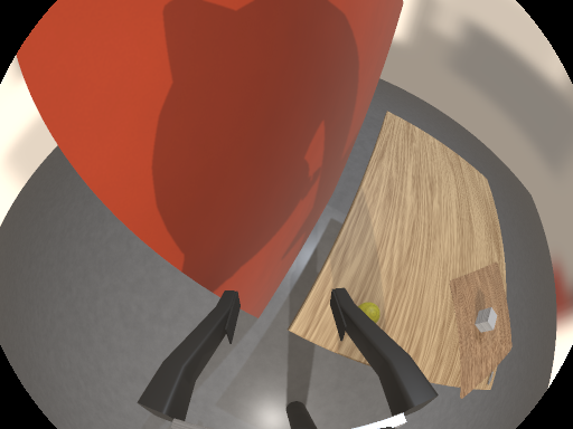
Distance from camera: which is greater, the surface at x=93, y=238 or the block at x=481, y=316?
Of the surface at x=93, y=238 and the block at x=481, y=316, the camera is farther from the surface at x=93, y=238.
Work out how far the ball at x=370, y=311 is from the camera's viewpoint.
The distance between the lens and the ball at x=370, y=311 is 23.6 cm.
What's the distance between the block at x=481, y=316 and the ball at x=370, y=311?
As the crow flies, the block at x=481, y=316 to the ball at x=370, y=311 is 33.7 cm.
